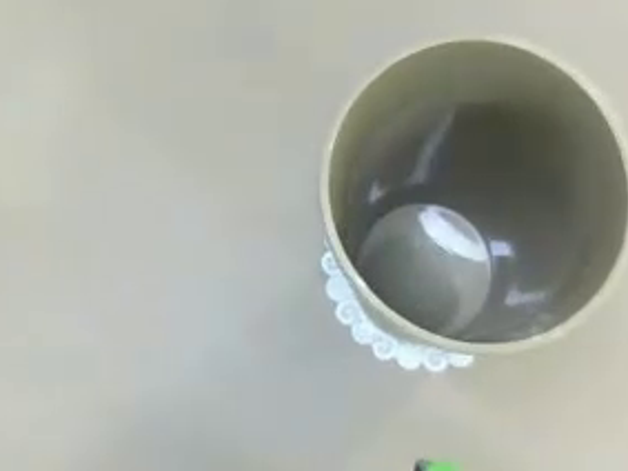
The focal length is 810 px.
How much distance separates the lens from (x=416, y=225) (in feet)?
1.116

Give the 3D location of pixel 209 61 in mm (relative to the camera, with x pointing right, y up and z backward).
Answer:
(-49, 85, -385)

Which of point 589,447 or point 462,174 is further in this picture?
point 589,447

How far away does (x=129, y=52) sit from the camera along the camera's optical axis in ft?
1.272

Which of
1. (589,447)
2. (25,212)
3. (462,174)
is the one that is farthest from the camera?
(25,212)

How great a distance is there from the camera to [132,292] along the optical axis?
0.365m

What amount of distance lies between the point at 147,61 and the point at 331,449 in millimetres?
206

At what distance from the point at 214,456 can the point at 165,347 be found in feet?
0.178

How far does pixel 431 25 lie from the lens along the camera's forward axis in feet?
1.259

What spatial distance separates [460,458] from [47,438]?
0.190m

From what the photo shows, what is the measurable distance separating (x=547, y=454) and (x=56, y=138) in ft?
0.906

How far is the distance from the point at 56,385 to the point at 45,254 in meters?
0.063

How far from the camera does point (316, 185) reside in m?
0.371

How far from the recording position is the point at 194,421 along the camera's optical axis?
353mm

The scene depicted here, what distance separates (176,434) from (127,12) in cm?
21.0

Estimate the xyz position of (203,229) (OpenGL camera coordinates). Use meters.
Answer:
(-0.051, 0.003, -0.369)

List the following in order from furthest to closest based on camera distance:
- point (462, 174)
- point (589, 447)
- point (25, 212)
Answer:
point (25, 212), point (589, 447), point (462, 174)

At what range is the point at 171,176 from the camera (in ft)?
1.228

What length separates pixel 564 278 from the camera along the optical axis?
0.255m

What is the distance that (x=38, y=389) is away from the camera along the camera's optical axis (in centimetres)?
35.7

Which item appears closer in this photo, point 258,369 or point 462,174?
point 462,174

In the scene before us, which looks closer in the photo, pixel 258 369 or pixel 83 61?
pixel 258 369

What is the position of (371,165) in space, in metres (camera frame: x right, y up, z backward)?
(0.020, 0.023, -0.268)
